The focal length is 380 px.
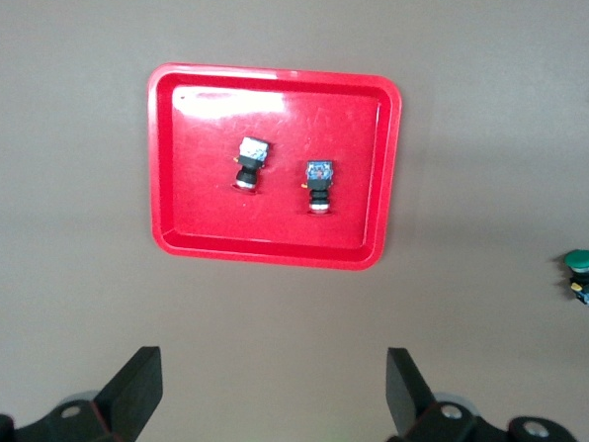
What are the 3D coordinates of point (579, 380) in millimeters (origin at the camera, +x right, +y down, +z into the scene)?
(463, 258, 608)

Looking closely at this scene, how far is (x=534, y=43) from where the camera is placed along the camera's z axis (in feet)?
1.613

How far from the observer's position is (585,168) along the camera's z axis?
526mm

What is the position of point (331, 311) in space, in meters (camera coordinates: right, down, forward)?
(0.058, 0.144, 0.603)

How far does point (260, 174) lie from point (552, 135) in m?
0.408

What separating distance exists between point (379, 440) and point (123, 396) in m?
0.663

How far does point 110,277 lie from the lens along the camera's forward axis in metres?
0.608

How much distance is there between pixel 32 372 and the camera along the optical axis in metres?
0.661

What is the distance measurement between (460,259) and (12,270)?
0.704m

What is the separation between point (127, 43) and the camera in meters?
0.519

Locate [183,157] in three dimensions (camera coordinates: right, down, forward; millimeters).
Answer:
(-160, -91, 554)

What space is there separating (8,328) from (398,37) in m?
0.761

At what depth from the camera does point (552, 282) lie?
0.570 metres

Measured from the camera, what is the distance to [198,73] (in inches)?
19.61

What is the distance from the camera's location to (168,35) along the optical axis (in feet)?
1.686

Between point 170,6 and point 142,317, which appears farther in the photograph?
point 142,317

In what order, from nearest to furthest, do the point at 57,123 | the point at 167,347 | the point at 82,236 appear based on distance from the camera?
the point at 57,123 < the point at 82,236 < the point at 167,347

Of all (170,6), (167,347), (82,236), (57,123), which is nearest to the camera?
(170,6)

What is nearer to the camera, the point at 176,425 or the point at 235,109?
the point at 235,109

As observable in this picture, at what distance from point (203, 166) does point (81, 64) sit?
0.213 m

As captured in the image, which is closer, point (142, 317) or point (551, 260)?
point (551, 260)

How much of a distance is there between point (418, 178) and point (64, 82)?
51.5 cm

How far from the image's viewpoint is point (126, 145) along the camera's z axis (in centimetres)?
55.4
